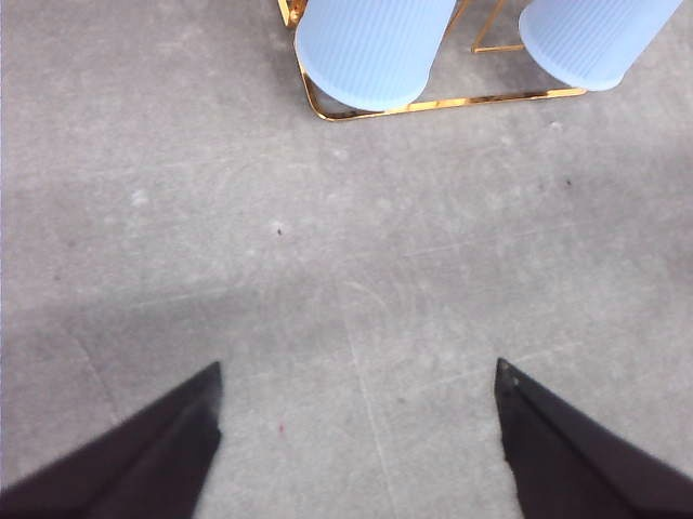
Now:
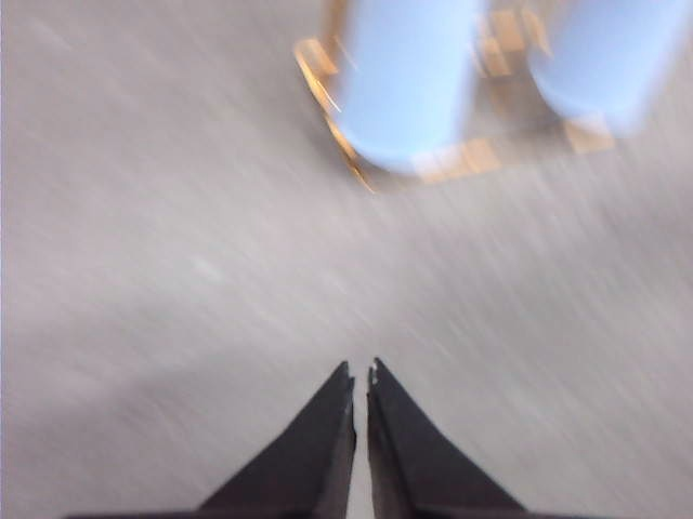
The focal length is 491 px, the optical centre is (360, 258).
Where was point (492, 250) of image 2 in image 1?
[441, 196]
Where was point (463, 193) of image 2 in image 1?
[423, 129]
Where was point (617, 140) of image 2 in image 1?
[591, 92]
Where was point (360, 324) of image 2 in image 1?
[292, 260]
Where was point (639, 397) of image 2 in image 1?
[554, 358]
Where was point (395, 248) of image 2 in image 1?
[342, 181]
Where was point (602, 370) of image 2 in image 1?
[525, 329]
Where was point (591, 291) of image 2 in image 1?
[532, 250]
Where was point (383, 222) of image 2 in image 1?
[333, 151]
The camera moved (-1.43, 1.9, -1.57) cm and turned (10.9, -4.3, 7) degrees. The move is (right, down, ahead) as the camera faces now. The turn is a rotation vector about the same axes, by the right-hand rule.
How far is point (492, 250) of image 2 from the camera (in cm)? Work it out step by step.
In image 1: (441, 196)
Lens distortion: small
With the camera's turn undone = (441, 196) rotated by (-10.9, 4.3, -7) degrees = (476, 278)
Shift in y = 278 − 250 = 28 px
Pixels from centre = 278 − 258 = 20 px
Depth = (focal length × move down − pixels from centre × move ahead) / shift = (491 × 1.9 − 20 × (-1.57)) / 28 = (932.9 − (-31.4)) / 28 = 964.3 / 28 = 34.4 cm
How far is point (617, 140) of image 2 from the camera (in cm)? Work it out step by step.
In image 1: (591, 92)
Lens distortion: small
With the camera's turn undone = (591, 92) rotated by (-10.9, 4.3, -7) degrees = (608, 158)
Shift in y = 158 − 140 = 18 px
Pixels from centre = 158 − 258 = -100 px
Depth = (focal length × move down − pixels from centre × move ahead) / shift = (491 × 1.9 − (-100) × (-1.57)) / 18 = (932.9 − 157) / 18 = 775.9 / 18 = 43.1 cm
